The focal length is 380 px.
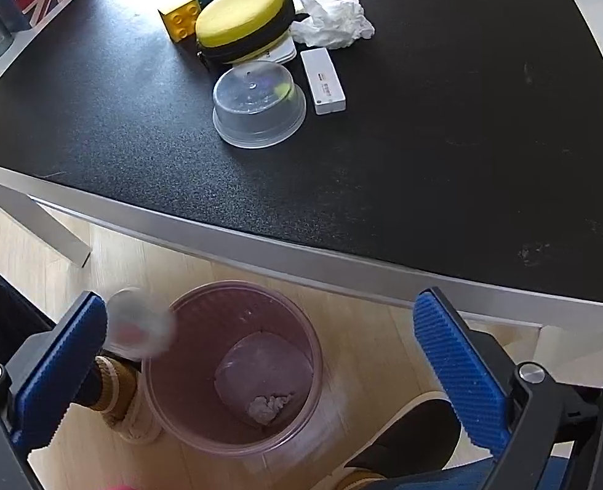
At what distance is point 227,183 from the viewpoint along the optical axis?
0.212 meters

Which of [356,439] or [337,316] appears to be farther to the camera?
[337,316]

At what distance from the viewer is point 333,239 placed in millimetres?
190

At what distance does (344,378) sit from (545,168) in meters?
0.476

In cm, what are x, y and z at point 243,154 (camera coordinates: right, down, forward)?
(-3.4, -5.4, 21.9)

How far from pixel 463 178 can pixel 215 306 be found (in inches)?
14.59

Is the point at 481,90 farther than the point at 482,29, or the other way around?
the point at 482,29

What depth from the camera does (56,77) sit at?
0.289 m

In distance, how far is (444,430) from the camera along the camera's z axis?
0.491 metres

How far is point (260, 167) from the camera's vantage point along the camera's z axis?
214 mm

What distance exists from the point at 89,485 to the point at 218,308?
46.1cm

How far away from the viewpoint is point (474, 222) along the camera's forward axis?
0.607 feet

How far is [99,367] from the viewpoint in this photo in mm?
459

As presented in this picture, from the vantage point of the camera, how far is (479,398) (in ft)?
0.258

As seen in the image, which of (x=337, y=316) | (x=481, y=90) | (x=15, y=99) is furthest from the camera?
(x=337, y=316)

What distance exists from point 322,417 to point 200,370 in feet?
0.671

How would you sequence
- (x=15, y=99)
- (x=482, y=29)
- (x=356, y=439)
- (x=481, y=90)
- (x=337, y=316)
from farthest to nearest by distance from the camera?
1. (x=337, y=316)
2. (x=356, y=439)
3. (x=15, y=99)
4. (x=482, y=29)
5. (x=481, y=90)

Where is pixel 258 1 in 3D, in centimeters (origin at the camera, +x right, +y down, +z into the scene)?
(-2.6, -16.5, 22.0)

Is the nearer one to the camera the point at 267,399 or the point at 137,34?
the point at 137,34

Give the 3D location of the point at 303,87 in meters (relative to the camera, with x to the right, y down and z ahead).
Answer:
(0.003, -0.105, 0.238)

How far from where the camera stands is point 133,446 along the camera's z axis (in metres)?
0.554

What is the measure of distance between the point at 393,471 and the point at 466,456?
0.496 feet

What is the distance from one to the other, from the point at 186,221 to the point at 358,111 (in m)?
0.124
